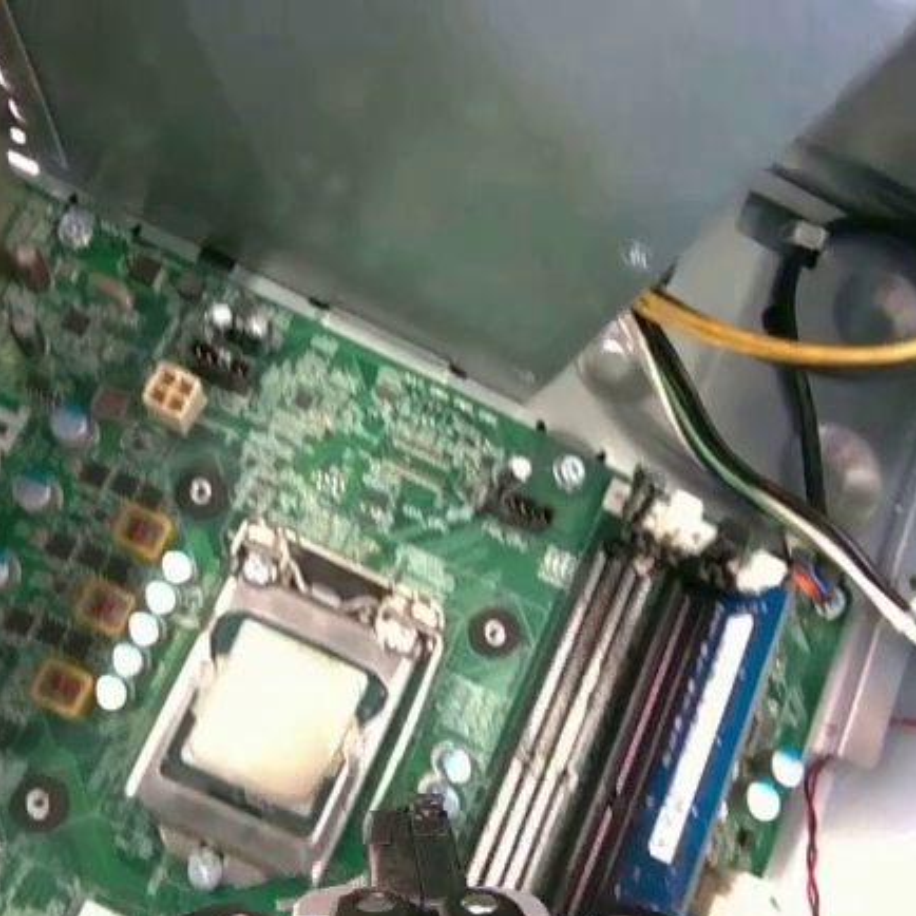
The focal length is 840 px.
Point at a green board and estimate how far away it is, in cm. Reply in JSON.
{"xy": [366, 452], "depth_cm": 20.0}
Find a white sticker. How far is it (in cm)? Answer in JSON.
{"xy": [670, 824], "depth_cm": 17.1}
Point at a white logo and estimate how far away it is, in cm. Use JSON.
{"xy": [5, 427], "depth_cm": 19.0}
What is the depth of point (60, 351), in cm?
19.6
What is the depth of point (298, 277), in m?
0.206
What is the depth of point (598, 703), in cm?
19.0
